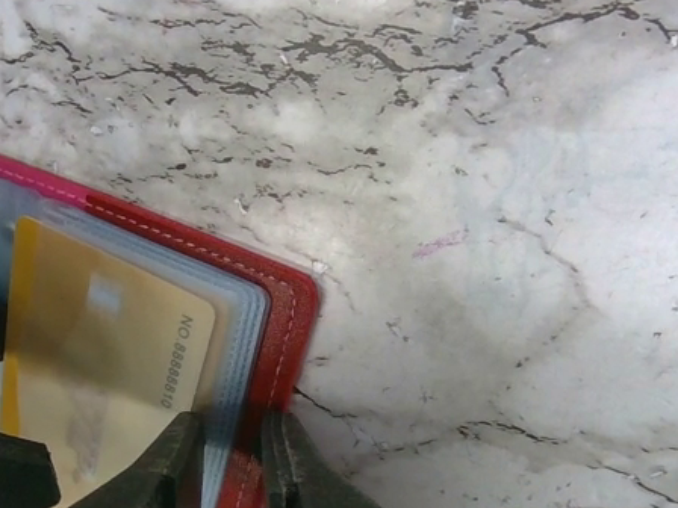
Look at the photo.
| the card holder at (146,238) left or right of hand | left |
| fingertip-to-gold credit card at (106,328) lateral offset | 3.1 centimetres to the left |
| tool tip to the gold credit card at (106,328) along axis | 2.2 centimetres |
| remaining stroke from the fingertips to the card holder at (146,238) | 3.2 centimetres |
